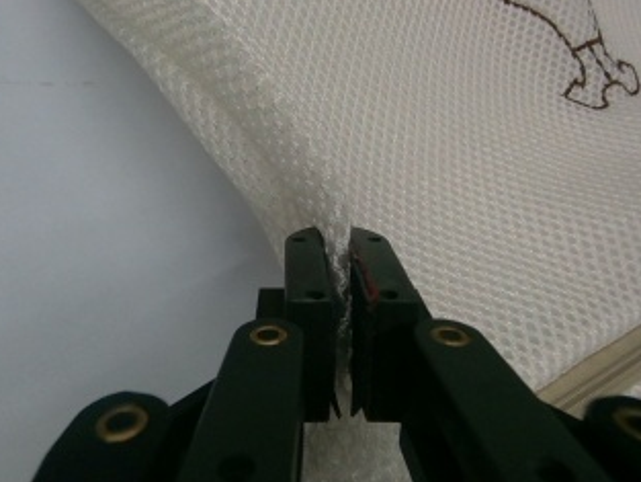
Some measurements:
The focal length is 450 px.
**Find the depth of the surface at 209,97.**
14.1 centimeters.

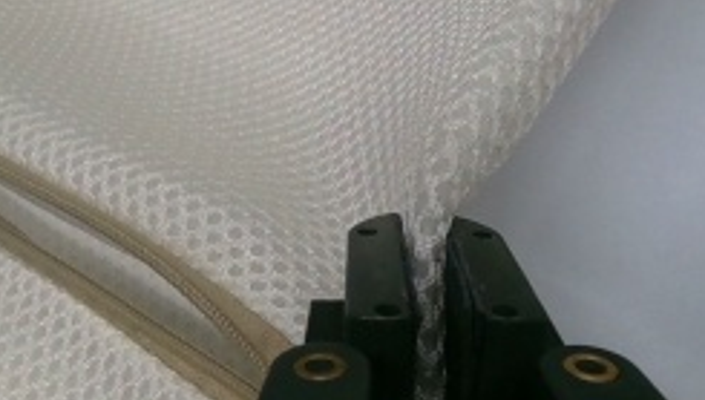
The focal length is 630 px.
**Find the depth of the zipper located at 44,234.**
14.3 centimeters.

